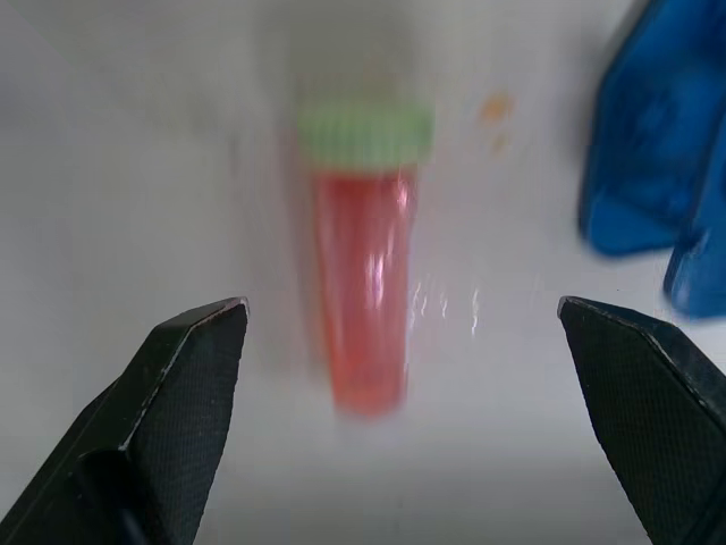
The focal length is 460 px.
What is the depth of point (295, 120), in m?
0.12
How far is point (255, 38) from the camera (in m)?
0.11
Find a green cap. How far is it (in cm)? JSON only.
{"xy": [359, 136], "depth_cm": 11.9}
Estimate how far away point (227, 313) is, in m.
0.09
